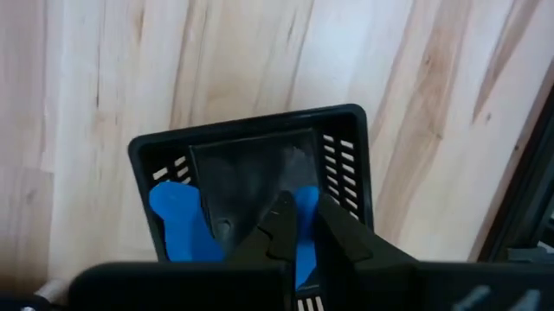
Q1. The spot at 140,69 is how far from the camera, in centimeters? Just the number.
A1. 17.0

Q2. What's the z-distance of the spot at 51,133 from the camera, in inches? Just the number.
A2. 6.9

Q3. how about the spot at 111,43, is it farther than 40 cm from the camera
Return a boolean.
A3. False

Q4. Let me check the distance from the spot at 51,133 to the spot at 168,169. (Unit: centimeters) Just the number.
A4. 9.0

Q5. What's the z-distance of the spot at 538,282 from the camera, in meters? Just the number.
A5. 0.035

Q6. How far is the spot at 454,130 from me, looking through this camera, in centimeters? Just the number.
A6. 19.7

